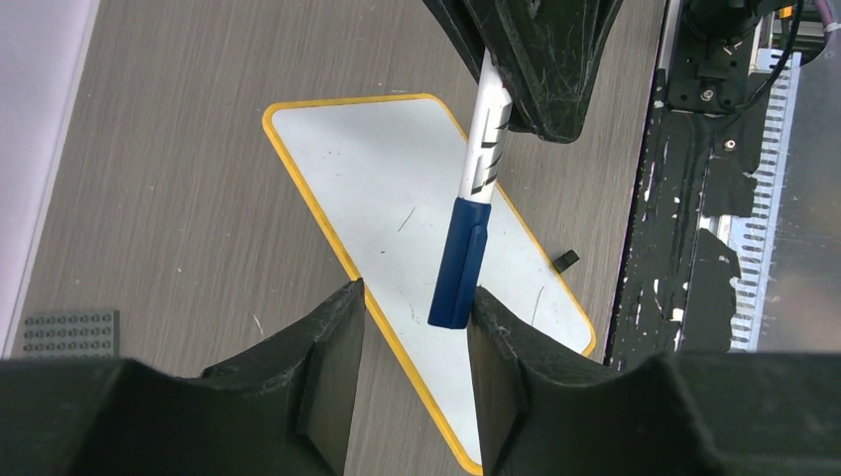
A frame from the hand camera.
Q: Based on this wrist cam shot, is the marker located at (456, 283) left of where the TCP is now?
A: no
